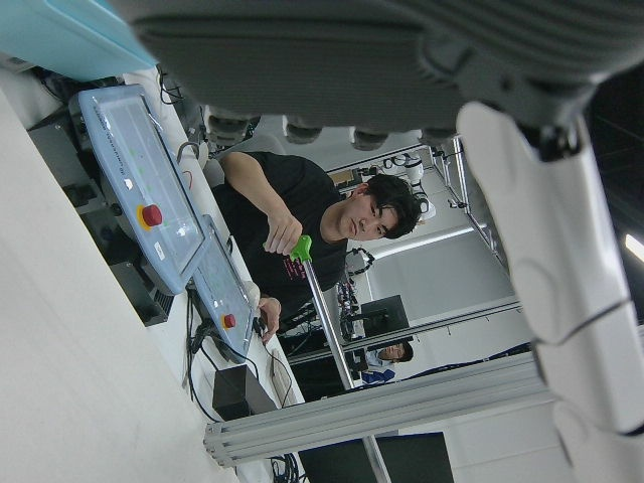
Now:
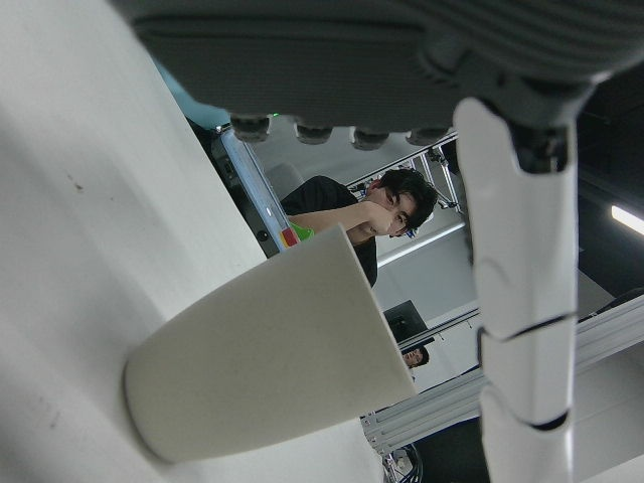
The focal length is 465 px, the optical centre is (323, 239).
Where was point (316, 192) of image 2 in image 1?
[282, 173]
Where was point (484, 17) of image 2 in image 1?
on the gripper
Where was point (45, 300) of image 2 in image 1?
out of view
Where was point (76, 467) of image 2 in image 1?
out of view
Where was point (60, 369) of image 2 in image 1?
out of view
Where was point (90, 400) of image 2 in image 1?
out of view
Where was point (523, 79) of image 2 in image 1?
on the gripper
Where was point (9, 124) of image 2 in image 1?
out of view
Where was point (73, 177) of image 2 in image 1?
out of view
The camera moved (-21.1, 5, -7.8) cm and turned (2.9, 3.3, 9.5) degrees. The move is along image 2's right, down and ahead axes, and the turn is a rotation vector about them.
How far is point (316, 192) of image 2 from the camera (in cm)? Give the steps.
In image 1: (282, 173)
Lens distortion: small
With the camera's turn undone = (282, 173) rotated by (-2.9, -3.3, -9.5) degrees = (247, 206)
Disparity in x = 247 - 316 = -69 px
Pixels from centre = 247 - 323 = -76 px
Depth = (focal length * move right - pixels from centre * move ahead) / disparity = (465 * (-21.1) - (-76) * (-7.8)) / (-69) = (-9811.5 - 592.8) / (-69) = -10404.3 / (-69) = 150.8 cm
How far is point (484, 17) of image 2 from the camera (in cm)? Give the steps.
In image 1: it moves with the camera, so can't triangulate
Depth ~ 6.0 cm
